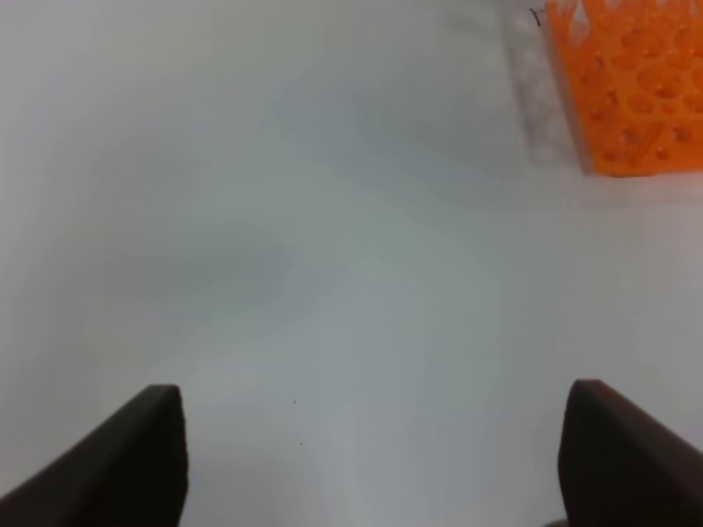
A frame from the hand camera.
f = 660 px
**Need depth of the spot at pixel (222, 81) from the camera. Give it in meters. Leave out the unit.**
0.477

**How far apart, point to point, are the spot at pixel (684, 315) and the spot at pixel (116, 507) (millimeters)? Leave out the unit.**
384

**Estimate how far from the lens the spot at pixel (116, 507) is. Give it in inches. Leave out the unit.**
3.8

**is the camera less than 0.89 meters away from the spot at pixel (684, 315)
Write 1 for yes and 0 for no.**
1

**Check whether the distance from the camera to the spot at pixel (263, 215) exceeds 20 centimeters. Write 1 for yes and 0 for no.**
1

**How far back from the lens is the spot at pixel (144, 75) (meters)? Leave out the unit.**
0.475

